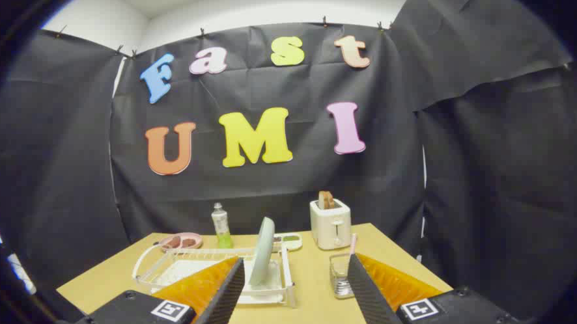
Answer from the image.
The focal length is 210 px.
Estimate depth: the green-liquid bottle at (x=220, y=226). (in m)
around 0.754 m

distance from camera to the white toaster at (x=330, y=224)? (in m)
around 0.673 m

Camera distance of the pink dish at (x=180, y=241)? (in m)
around 0.788 m

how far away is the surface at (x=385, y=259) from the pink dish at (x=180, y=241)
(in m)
around 0.834 m

